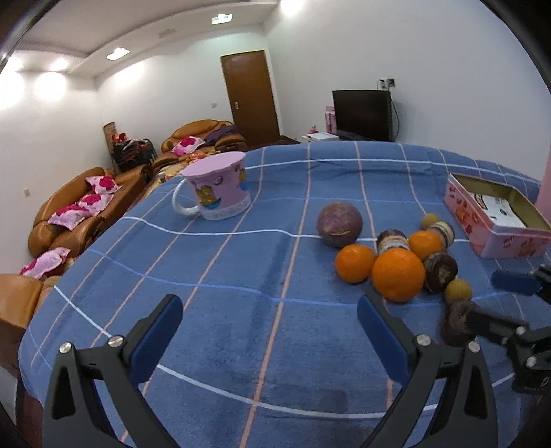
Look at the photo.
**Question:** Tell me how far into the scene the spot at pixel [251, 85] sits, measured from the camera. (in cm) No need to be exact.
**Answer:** 339cm

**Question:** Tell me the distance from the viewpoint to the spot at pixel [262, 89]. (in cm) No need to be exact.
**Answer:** 348cm

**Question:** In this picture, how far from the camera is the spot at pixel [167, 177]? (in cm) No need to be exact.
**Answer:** 176cm

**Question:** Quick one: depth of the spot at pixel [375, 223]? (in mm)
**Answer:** 244mm

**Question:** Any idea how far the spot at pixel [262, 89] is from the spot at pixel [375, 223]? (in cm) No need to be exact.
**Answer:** 436cm

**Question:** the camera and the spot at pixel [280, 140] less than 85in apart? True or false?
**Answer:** false

